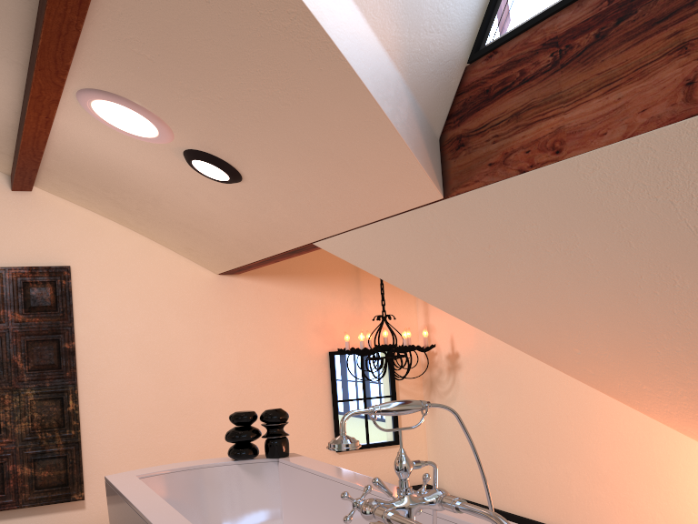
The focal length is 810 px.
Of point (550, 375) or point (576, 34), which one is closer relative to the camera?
point (576, 34)

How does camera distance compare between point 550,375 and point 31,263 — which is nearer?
point 550,375

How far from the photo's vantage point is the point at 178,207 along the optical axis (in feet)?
12.5

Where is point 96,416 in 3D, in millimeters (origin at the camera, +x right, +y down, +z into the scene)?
(-1406, 858, 4438)

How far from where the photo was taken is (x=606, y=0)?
1.87 metres

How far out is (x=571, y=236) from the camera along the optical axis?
2.15 metres

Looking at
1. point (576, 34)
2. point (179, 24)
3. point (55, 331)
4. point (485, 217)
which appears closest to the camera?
point (576, 34)

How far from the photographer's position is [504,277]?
8.28 feet

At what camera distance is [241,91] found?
7.78ft

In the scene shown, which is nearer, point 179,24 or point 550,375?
point 179,24

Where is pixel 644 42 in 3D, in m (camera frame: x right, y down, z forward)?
(0.63, -0.47, 1.76)

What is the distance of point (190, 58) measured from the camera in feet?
7.52

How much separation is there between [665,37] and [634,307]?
746mm

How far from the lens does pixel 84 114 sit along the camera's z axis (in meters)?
3.03

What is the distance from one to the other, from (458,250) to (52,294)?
103 inches

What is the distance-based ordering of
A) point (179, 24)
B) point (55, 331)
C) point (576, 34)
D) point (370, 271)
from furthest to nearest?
1. point (55, 331)
2. point (370, 271)
3. point (179, 24)
4. point (576, 34)

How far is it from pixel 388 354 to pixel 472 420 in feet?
2.10

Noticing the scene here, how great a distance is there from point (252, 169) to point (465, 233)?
863 millimetres

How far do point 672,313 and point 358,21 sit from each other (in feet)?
3.58

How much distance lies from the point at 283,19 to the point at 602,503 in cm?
289

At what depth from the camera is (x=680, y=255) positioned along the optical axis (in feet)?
6.24

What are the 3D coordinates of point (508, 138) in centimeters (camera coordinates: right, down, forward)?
(43, -33, 219)

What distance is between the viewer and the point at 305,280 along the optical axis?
505cm
